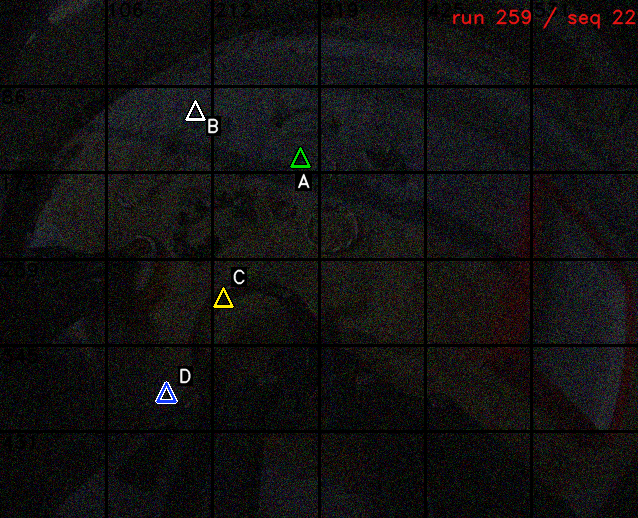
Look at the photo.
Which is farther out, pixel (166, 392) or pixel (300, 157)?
pixel (300, 157)

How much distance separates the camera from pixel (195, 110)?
27.5 centimeters

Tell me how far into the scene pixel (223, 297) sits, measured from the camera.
12.6 centimeters

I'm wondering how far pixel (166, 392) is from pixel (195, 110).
35.9 centimeters

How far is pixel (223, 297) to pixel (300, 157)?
14.6 centimeters

